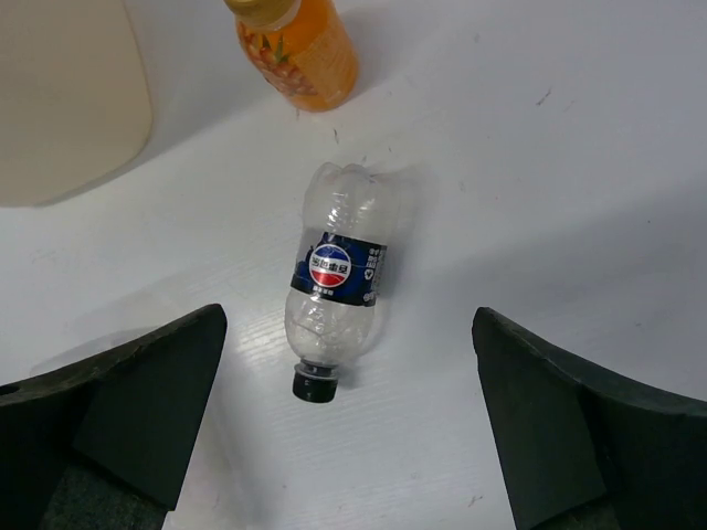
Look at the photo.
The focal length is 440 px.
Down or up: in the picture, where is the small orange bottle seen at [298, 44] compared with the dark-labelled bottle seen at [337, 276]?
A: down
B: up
B
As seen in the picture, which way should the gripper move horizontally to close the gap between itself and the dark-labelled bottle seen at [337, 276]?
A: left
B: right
A
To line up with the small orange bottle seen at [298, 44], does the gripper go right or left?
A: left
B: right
A
